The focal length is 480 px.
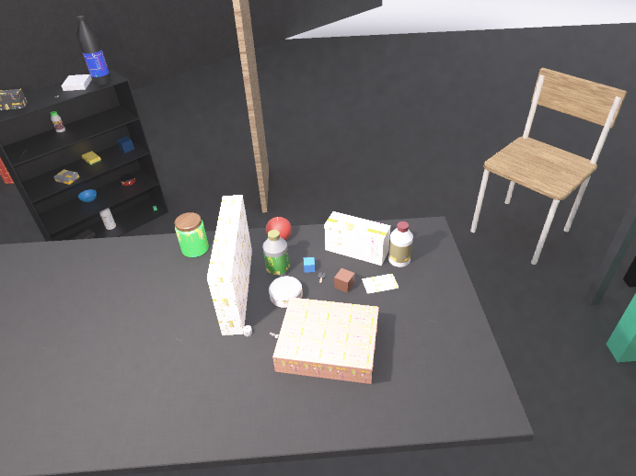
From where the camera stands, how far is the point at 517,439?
0.967m

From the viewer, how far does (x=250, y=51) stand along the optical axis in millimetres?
2587

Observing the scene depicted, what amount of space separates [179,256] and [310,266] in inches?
15.21

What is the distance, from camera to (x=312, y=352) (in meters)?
1.057

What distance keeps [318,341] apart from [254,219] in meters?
1.944

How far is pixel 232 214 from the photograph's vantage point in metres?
1.203

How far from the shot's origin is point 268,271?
1305 millimetres

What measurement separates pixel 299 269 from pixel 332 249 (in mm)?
115

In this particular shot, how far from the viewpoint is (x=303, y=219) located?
115.53 inches

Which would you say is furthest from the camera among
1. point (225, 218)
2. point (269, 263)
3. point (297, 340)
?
point (269, 263)

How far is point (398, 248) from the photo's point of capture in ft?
4.211

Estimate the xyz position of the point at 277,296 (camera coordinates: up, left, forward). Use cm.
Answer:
(-14.7, 10.2, 121.4)

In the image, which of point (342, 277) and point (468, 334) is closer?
point (468, 334)

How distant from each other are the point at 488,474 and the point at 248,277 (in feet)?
3.985

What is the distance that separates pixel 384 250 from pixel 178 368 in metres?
0.601

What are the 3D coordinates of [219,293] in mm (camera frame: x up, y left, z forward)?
(-123, 218, 1074)

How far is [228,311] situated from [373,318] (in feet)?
1.096

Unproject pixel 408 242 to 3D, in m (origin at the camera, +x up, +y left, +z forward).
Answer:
(-0.011, -0.238, 1.270)

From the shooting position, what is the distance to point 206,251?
140.2 cm

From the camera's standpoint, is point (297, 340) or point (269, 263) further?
point (269, 263)

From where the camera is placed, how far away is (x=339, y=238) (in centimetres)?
133.4

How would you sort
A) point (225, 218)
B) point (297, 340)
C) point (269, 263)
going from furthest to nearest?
point (269, 263)
point (225, 218)
point (297, 340)
